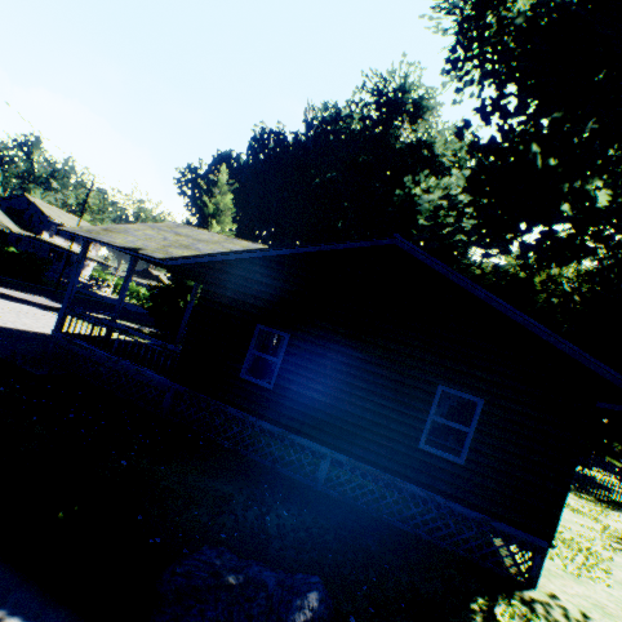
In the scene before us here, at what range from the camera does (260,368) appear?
18.3 m

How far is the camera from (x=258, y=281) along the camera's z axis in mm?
11805

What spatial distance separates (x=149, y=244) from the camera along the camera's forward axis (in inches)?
530

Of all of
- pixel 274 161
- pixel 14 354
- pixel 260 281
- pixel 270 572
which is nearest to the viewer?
pixel 270 572

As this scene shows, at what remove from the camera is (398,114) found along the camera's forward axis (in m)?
53.0

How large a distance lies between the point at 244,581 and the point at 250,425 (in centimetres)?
592

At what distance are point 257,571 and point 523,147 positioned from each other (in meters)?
12.4

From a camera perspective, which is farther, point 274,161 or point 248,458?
point 274,161

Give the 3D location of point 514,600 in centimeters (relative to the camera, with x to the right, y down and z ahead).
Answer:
(398, 573, 844)

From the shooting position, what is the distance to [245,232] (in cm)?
5277

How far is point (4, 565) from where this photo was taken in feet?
18.5

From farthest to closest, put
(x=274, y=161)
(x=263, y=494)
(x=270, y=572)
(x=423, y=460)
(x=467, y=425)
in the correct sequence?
(x=274, y=161)
(x=467, y=425)
(x=423, y=460)
(x=263, y=494)
(x=270, y=572)

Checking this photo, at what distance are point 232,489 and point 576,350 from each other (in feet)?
25.8

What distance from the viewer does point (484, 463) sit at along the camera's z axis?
9.81 m

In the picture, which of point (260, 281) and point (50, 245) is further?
point (50, 245)

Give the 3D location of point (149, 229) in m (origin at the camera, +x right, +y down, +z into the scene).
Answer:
(-6.50, -3.28, 16.04)

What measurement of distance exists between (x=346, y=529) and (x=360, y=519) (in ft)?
3.35

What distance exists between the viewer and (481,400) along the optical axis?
1000 cm

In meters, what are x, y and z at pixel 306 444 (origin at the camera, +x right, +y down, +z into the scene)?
(-0.15, 3.47, 10.71)

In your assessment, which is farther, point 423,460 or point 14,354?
point 14,354

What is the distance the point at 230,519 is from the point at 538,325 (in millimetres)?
7560

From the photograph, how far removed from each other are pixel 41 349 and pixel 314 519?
12403 millimetres

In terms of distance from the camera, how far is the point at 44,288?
37.5 m
